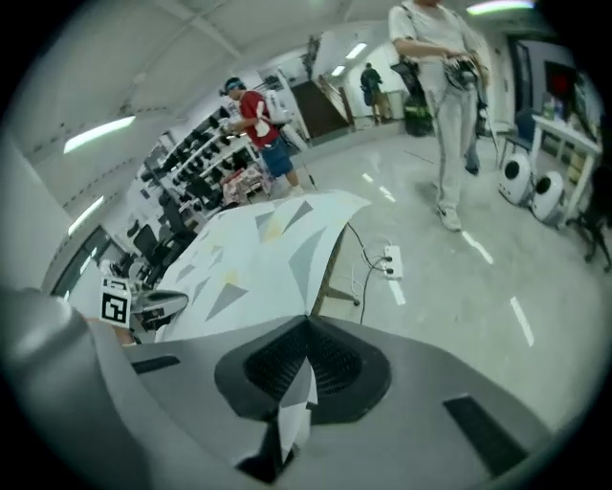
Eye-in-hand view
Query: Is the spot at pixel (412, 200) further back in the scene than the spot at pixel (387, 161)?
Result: No.
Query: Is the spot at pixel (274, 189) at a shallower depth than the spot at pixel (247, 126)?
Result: No.
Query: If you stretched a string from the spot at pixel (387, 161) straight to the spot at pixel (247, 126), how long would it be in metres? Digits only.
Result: 1.92
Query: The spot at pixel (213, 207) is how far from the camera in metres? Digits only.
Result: 2.73
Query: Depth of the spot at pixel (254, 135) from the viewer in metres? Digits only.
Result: 1.29
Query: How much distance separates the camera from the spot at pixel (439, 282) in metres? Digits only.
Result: 0.65
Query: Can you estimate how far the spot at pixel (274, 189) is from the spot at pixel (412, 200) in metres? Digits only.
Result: 2.21
